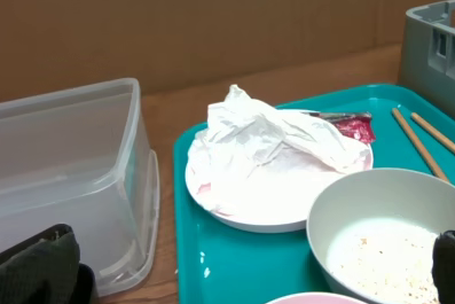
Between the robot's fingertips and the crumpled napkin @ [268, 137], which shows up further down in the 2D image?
The robot's fingertips are further down in the 2D image.
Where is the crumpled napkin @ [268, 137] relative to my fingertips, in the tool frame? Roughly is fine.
It's 1 centimetre right, 9 centimetres down and 22 centimetres forward in the gripper's frame.
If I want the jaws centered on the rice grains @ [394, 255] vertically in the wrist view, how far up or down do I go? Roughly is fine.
14 centimetres down.
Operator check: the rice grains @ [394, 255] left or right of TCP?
Right.
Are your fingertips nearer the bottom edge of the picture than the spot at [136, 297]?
No.
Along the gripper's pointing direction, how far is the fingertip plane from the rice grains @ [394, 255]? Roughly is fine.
13 centimetres.
